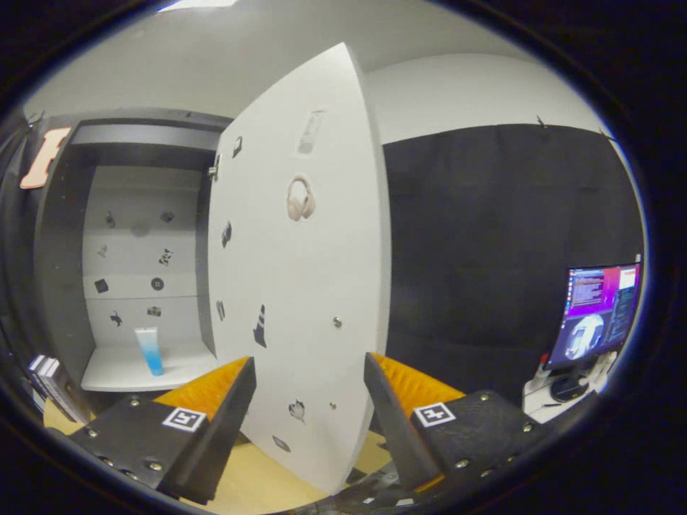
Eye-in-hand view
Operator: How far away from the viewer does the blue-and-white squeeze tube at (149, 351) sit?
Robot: Somewhere near 0.312 m.
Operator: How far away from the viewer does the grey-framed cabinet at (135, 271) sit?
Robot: Somewhere near 0.454 m.
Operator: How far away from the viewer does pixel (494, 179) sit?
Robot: Somewhere near 0.707 m.
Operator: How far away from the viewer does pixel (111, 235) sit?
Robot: Somewhere near 0.401 m.
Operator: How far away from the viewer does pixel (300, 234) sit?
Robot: Somewhere near 0.205 m.
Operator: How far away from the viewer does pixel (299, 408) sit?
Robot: Somewhere near 0.204 m.
